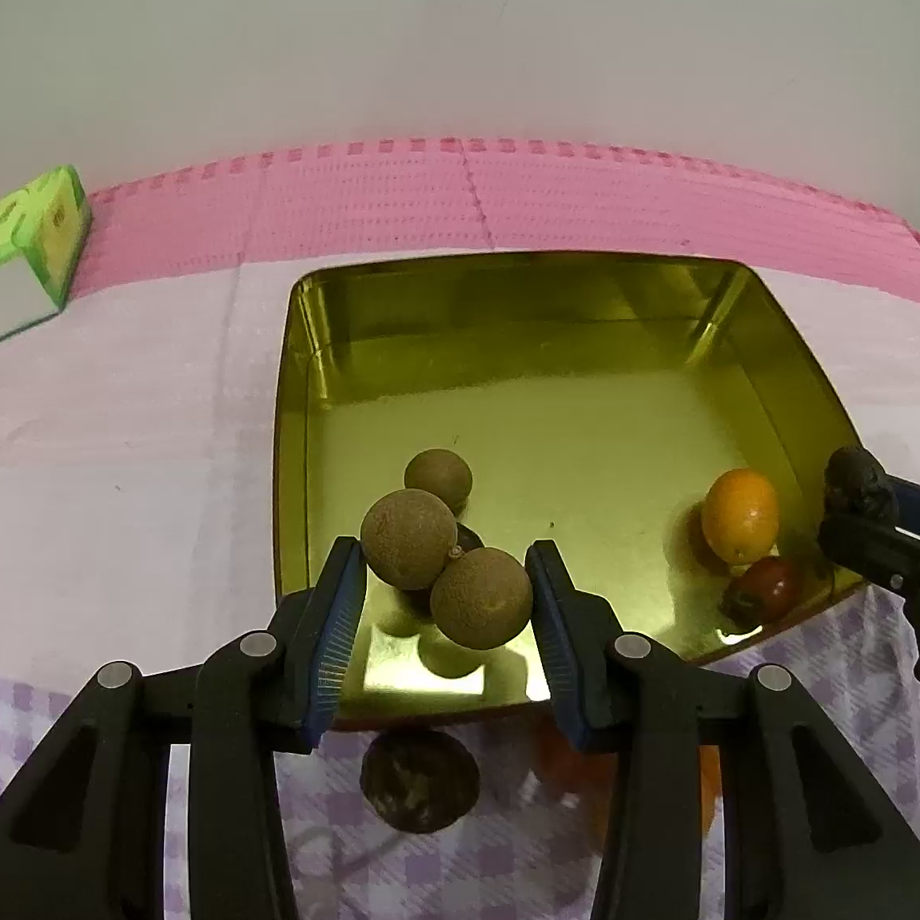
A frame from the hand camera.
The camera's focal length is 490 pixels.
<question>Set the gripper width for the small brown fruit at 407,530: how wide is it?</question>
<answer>2.1 cm</answer>
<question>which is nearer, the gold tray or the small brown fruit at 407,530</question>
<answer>the small brown fruit</answer>
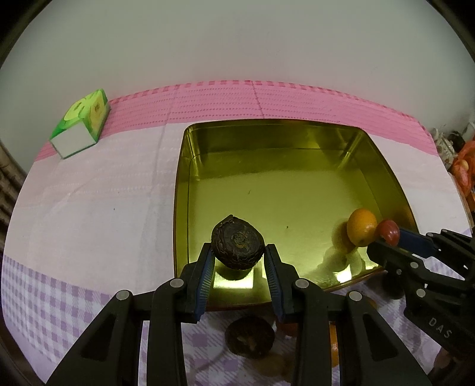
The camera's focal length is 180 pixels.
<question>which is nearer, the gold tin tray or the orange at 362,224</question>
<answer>the orange</answer>
